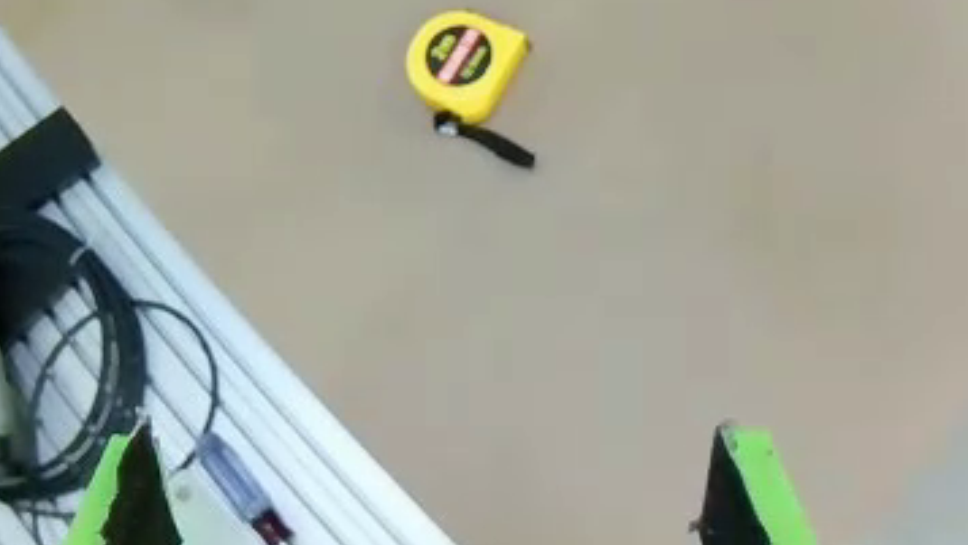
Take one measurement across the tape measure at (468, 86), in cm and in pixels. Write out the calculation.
Real size ≈ 7.4 cm
Edges: (465, 11), (471, 138)
Apparent size = sqrt((471 - 465)^2 + (138 - 11)^2) = 127 px
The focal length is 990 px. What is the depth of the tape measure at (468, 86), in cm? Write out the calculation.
Depth = focal length * real size / apparent size = 990 * 7.4 / 127 = 57.7 cm
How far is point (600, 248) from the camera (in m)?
0.528
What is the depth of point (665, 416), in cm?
49.3
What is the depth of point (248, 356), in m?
0.681
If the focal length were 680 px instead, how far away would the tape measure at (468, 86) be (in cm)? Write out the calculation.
Depth = focal length * real size / apparent size = 680 * 7.4 / 127 = 39.6 cm
